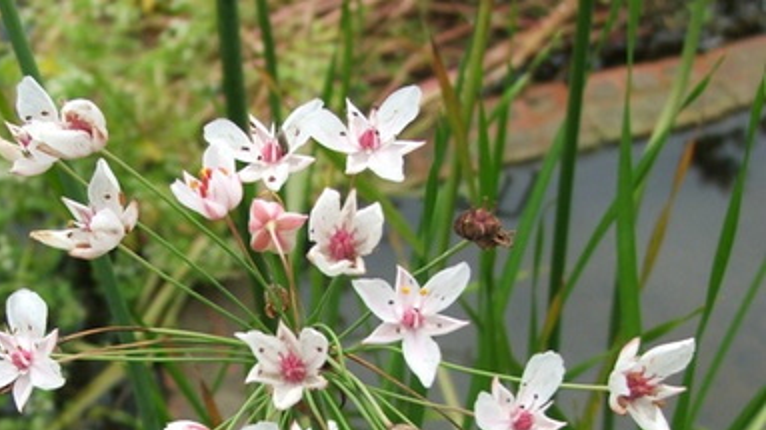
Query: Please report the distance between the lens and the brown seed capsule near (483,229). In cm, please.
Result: Depth: 43.3 centimeters.
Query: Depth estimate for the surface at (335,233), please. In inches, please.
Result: About 17.0 inches from the camera.
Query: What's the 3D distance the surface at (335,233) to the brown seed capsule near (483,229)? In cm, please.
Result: Roughly 3.0 centimeters.
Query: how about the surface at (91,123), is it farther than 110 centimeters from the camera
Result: no
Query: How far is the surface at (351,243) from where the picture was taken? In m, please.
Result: Somewhere near 0.432 meters.
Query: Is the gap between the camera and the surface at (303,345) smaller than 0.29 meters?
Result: no
